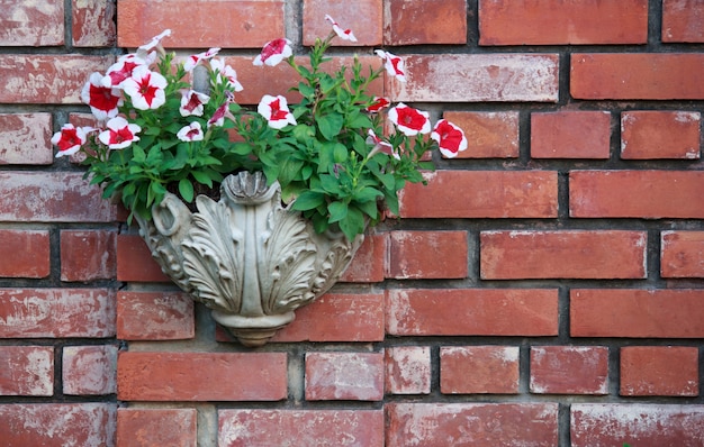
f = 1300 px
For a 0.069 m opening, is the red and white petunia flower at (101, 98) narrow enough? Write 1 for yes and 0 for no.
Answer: 1
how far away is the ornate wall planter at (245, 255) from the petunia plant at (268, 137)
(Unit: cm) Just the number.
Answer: 14.0
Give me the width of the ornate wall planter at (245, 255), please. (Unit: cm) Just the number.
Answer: 24.2
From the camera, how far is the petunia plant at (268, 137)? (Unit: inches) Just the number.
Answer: 59.2
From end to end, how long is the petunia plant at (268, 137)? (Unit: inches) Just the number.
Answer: 18.5
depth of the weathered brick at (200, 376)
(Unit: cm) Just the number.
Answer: 161.3
